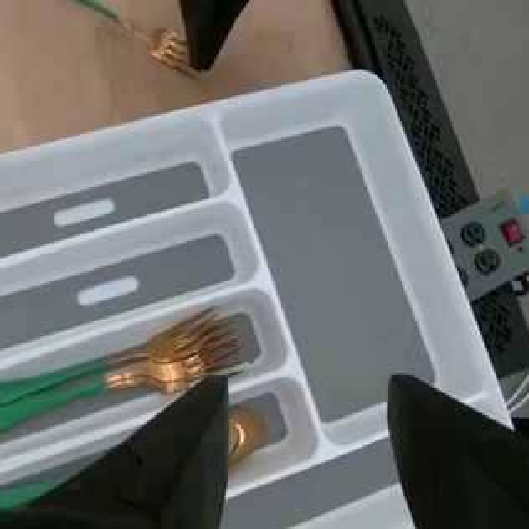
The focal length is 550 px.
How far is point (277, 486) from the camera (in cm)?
37.7
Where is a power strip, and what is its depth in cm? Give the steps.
Position in the image: (493, 235)
Opposite edges: (470, 206), (508, 282)
Span in the image = √((508 - 470)² + (282 - 206)²) = 85 px
Physical span ≈ 10.9 cm
Depth = focal length × physical span / span in the image = 550 × 10.9 / 85 = 70.5 cm
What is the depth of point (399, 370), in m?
0.401
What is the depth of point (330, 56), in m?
0.431
